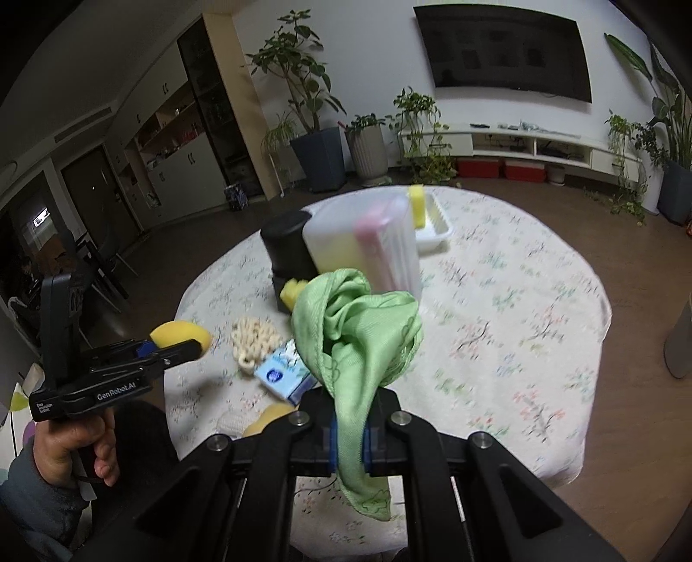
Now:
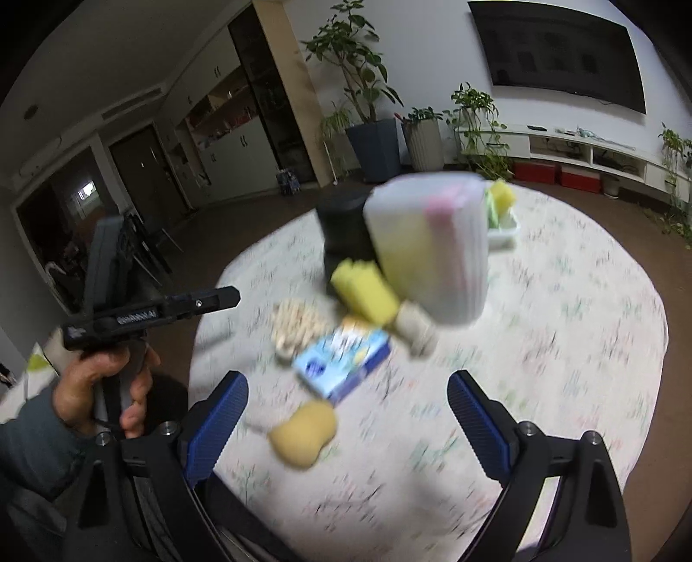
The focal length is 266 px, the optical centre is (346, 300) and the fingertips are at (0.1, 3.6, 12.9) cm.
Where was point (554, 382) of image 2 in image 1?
[488, 366]
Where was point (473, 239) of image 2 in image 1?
[399, 251]
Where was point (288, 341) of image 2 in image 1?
[248, 356]
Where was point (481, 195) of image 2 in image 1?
[404, 210]
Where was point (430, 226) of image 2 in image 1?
[360, 244]
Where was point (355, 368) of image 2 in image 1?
[308, 371]
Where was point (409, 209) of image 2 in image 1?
[341, 230]
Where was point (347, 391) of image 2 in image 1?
[303, 392]
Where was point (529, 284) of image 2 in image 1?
[461, 281]
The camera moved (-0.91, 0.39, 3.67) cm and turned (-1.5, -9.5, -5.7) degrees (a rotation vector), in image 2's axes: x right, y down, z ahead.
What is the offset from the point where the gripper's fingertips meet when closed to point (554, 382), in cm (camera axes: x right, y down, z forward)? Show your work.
Match in image 1: (488, 366)
Lens distortion: too large to triangulate
Depth: about 16.3 cm
Right of the camera: about 17.3 cm
Down from the camera: about 6.8 cm
Offset = (right, down, depth) - fingertips = (17.3, 6.8, 16.3) - (0.1, 3.6, 12.9) = (17.2, 3.2, 3.4) cm
Is that point where the fingertips would close? no
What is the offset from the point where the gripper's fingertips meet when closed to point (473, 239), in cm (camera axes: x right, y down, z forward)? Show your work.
Match in image 1: (399, 251)
Lens distortion: too large to triangulate
Depth: about 19.1 cm
Right of the camera: about 10.1 cm
Down from the camera: about -4.9 cm
Offset = (right, down, depth) - fingertips = (10.1, -4.9, 19.1) - (0.1, 3.6, 12.9) = (10.0, -8.5, 6.2) cm
Is that point where the fingertips would close? no
